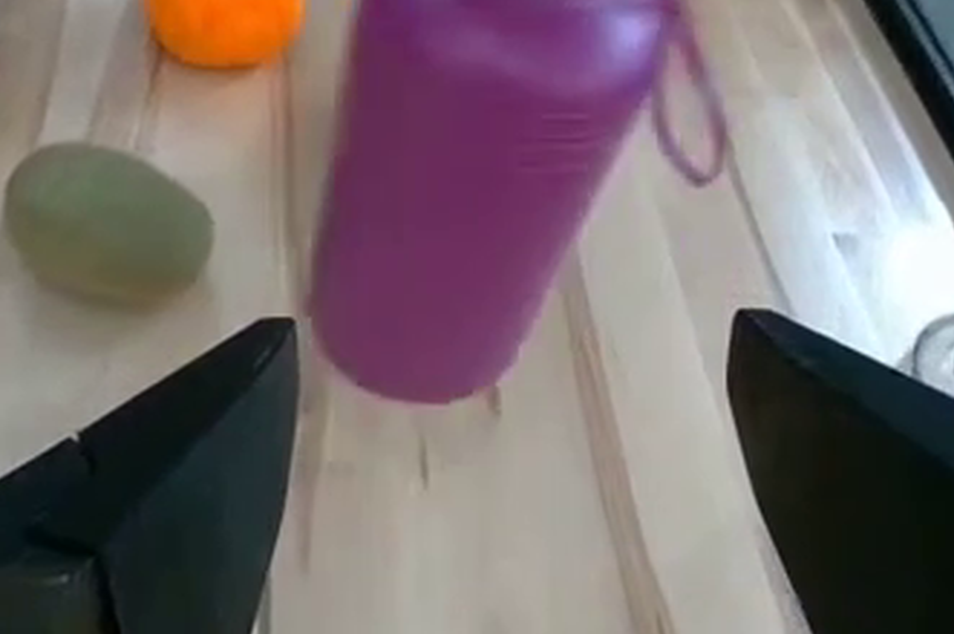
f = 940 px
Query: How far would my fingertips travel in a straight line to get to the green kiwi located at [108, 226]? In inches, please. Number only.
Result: 9.3
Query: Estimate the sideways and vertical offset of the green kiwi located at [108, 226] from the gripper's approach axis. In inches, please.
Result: left: 4.8 and down: 2.4
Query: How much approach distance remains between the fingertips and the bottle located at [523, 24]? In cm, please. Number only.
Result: 9.8
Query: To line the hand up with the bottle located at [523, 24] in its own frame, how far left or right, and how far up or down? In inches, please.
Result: right: 0.2 and up: 0.9
